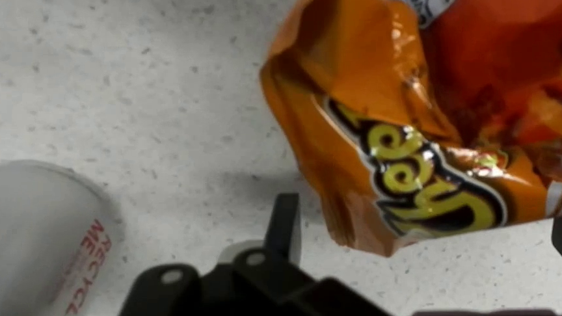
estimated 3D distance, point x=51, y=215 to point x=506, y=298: 0.188 meters
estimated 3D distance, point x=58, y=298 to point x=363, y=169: 0.102 meters
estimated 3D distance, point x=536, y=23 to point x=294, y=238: 0.084 meters
